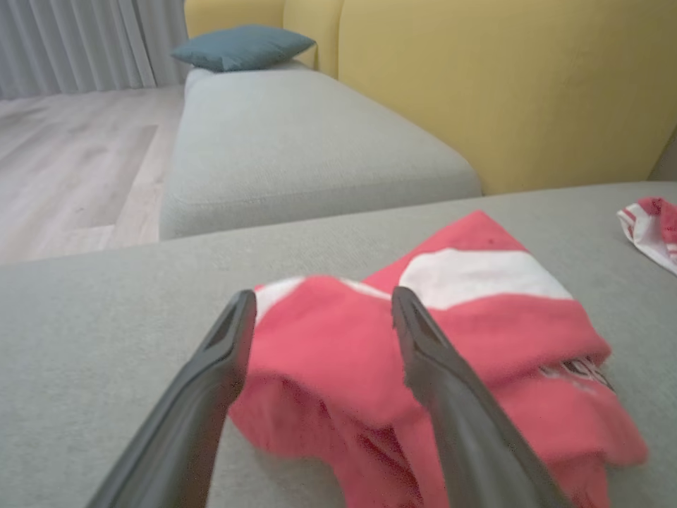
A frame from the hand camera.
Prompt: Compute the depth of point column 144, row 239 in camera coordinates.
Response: 100.7 cm

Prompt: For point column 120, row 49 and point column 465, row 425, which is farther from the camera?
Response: Point column 120, row 49

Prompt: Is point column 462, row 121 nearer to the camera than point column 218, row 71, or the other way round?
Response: Point column 462, row 121

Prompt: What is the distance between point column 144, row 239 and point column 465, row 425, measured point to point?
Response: 112.4 cm

